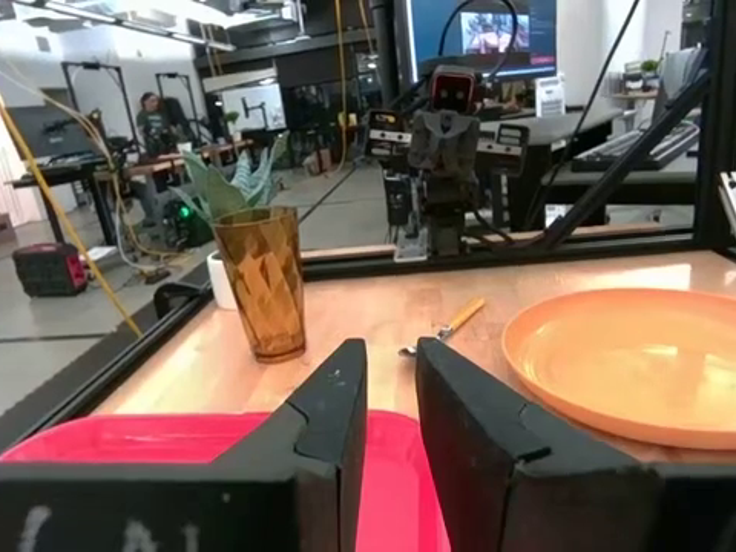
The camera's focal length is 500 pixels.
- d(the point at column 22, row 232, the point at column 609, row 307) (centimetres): 660.8
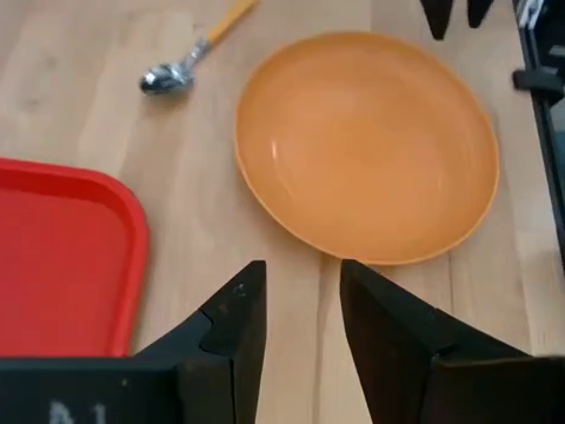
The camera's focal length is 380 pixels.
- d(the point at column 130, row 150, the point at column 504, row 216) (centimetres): 37.4
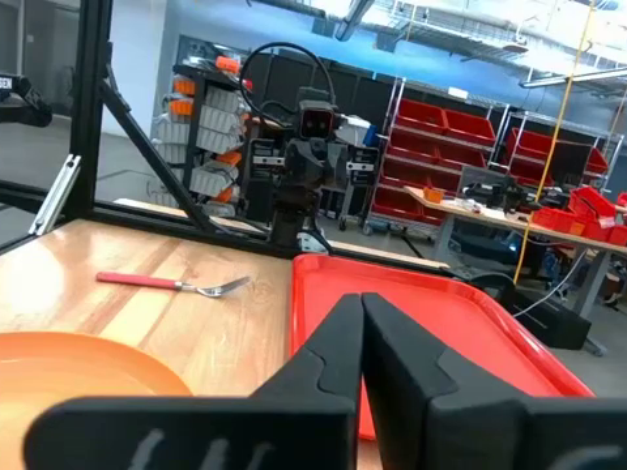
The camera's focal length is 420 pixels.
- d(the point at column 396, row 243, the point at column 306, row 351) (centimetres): 403.8
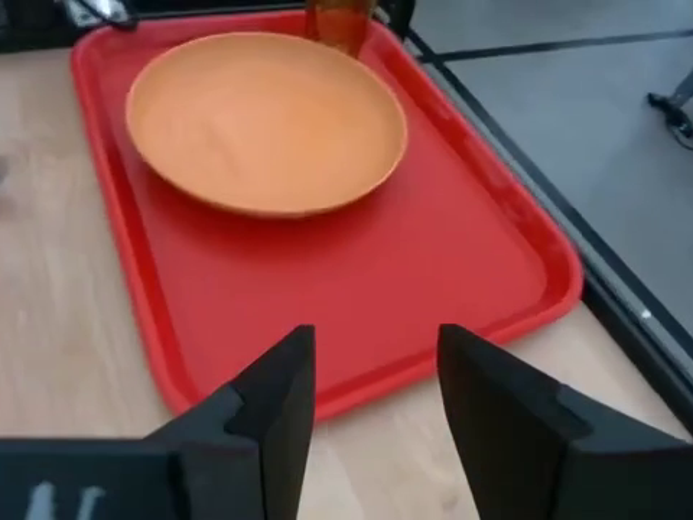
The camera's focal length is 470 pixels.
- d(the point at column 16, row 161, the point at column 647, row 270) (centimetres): 201.2
